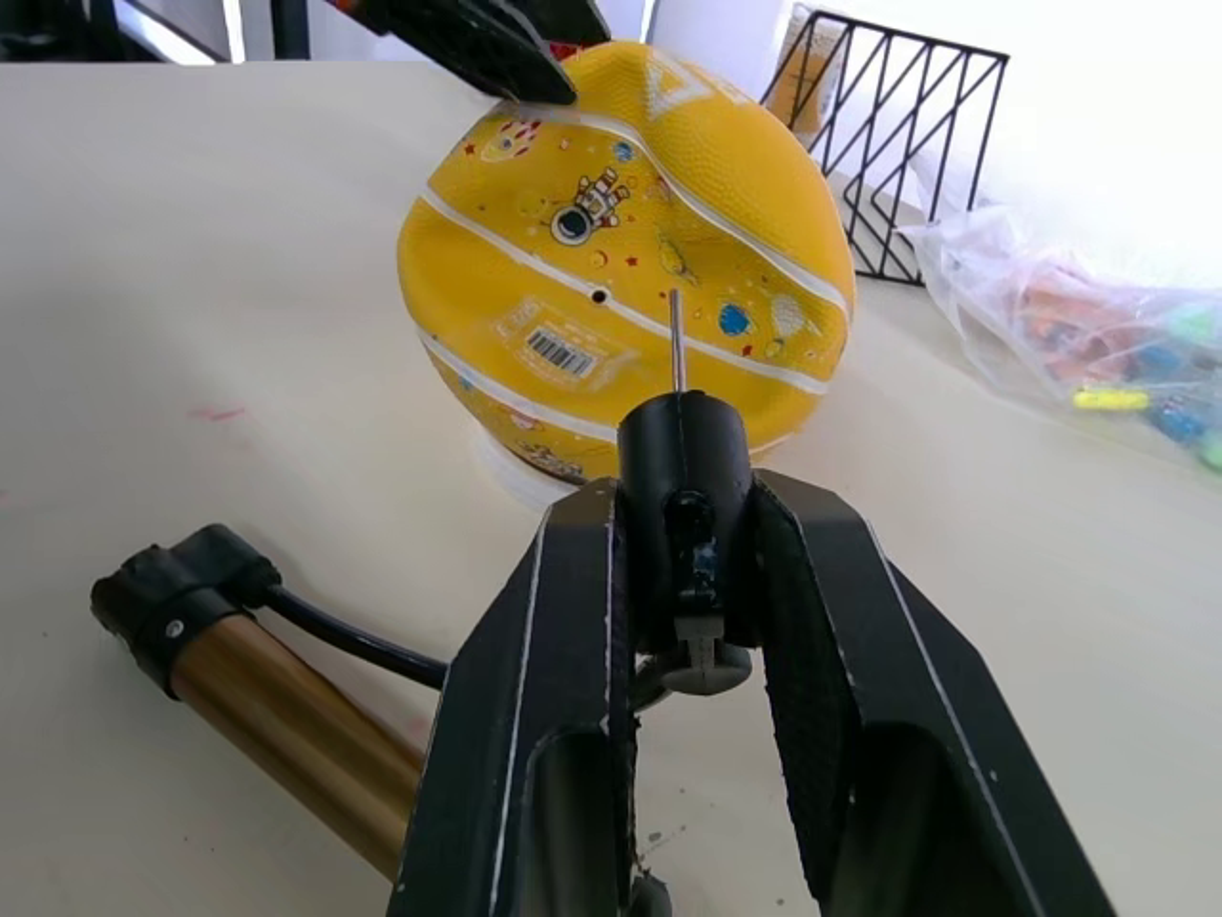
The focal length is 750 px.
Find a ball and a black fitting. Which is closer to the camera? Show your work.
Ball: pixel (611, 266), depth ~ 29.1 cm
Black fitting: pixel (680, 497), depth ~ 8.9 cm
Depths: 8.9 < 29.1
Closer: black fitting
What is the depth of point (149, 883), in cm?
17.8
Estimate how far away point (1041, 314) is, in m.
0.482
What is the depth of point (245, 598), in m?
0.227
